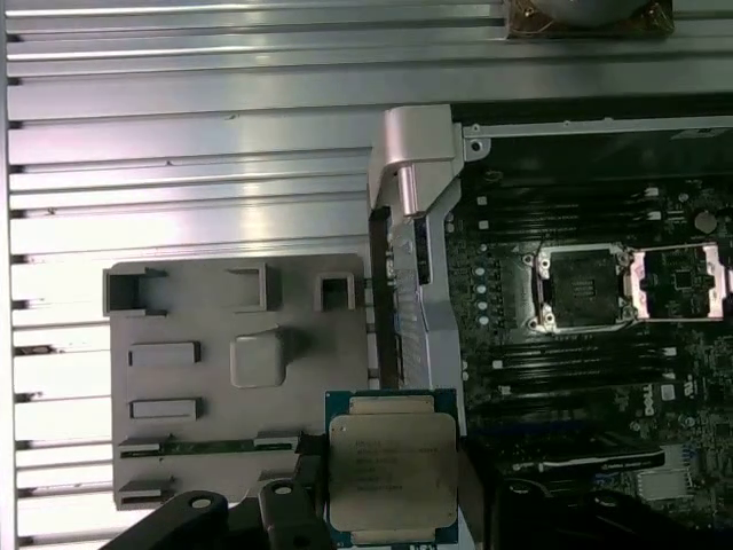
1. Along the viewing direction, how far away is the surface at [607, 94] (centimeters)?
About 42.4 cm from the camera.
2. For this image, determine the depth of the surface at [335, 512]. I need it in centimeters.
Roughly 14.9 cm.
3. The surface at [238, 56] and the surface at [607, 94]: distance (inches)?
They're about 13.6 in apart.
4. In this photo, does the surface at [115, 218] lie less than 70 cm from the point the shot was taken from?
yes
